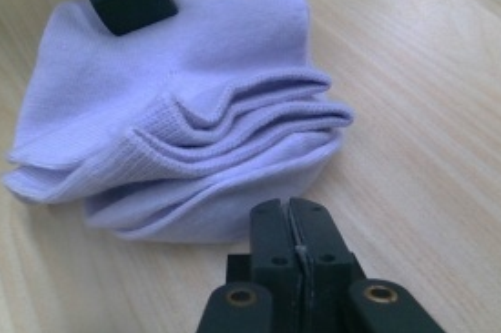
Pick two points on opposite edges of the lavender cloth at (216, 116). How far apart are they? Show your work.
Actual size ≈ 8.3 cm
Opposite edges: (20, 116), (350, 116)
Size in the image = 350 - 20 = 330 px
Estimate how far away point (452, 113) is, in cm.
13.8
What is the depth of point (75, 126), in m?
0.096
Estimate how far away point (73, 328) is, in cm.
10.7
